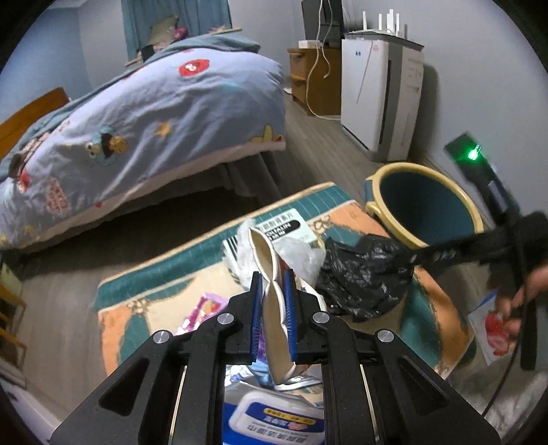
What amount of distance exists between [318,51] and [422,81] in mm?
674

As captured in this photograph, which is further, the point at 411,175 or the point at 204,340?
the point at 411,175

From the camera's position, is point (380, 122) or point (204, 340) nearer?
point (204, 340)

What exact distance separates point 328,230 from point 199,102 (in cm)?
36.6

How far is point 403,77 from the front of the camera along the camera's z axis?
563 millimetres

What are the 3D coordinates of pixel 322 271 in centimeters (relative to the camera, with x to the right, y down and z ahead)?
(5.9, 5.6, 24.9)

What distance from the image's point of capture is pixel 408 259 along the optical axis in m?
0.18

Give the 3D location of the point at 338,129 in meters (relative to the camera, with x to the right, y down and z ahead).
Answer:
(0.383, -0.579, 1.131)

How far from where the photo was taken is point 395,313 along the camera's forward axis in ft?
0.76

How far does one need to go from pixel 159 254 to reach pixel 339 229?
574 millimetres

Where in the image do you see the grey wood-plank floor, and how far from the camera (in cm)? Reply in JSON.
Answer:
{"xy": [328, 150], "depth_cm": 96.0}

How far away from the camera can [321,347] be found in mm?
66

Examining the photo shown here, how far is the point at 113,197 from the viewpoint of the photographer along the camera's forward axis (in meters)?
0.47

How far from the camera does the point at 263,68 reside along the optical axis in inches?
14.61

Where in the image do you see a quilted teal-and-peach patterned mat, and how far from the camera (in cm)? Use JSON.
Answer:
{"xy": [438, 308], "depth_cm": 21.7}

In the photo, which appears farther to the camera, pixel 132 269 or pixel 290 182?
pixel 290 182

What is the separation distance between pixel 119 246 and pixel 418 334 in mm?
917

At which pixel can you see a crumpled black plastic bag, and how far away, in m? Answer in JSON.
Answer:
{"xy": [362, 277], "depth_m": 0.225}

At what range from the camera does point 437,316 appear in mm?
210

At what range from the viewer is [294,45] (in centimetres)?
204.2
